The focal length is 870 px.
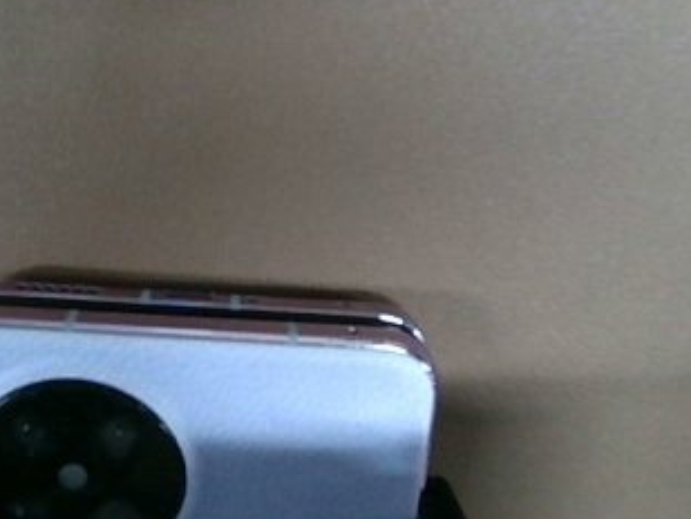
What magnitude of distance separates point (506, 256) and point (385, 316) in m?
0.02

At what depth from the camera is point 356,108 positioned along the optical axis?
12.7cm

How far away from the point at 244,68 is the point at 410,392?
0.172 feet

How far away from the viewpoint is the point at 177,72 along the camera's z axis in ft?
0.40

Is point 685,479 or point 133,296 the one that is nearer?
point 133,296

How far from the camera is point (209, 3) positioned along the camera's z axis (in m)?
0.12

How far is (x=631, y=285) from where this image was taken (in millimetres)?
143

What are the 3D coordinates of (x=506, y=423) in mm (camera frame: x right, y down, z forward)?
(27, 27, 153)

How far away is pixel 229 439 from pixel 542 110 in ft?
0.22

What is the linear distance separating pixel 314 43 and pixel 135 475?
0.221ft

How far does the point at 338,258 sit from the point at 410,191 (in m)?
0.01

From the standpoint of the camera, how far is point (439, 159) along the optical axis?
13.1 centimetres

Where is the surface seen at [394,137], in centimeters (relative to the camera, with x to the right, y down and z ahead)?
(0.7, -1.8, 12.9)

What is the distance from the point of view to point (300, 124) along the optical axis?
12.7cm

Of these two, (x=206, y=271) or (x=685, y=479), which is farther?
(x=685, y=479)

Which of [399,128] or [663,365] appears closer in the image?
[399,128]

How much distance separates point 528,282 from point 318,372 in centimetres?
3.9

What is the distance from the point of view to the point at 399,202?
134mm

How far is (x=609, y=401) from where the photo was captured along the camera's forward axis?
0.15m

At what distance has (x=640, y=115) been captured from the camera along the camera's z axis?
0.13 m

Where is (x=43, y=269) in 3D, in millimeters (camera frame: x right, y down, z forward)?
(-48, 2, 134)
